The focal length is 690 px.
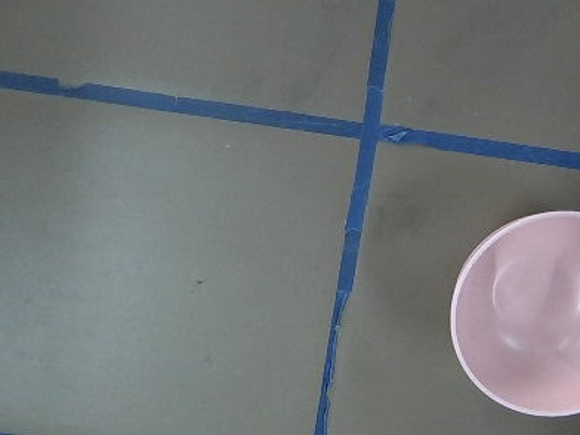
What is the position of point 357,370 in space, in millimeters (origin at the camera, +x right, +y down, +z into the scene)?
(44, 100, 442)

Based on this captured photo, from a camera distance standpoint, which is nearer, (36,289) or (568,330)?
(568,330)

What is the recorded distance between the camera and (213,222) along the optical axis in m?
0.434

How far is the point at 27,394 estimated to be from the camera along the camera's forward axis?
463mm

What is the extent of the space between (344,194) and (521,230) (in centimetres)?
11.0

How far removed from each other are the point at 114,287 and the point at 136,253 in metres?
0.027

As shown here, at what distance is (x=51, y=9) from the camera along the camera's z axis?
1.382 ft

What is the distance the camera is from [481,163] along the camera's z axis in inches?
16.33

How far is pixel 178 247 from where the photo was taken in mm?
438

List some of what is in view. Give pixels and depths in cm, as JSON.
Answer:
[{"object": "bowl", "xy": [560, 314], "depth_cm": 42.3}]

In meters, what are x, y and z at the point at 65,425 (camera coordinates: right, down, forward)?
(-0.150, 0.140, 0.464)

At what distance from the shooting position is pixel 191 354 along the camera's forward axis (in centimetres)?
44.9

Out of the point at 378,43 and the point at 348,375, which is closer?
the point at 378,43

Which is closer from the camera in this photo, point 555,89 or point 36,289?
point 555,89

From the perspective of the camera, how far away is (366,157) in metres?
0.420

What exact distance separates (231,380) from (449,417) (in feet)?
0.479

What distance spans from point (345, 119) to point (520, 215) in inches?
4.84

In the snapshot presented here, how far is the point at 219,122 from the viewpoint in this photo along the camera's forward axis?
42.3 cm
